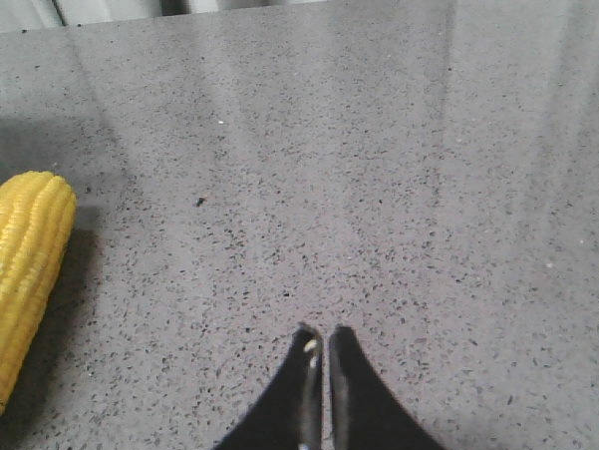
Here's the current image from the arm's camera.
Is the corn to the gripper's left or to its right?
left
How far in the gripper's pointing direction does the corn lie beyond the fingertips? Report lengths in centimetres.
14.9
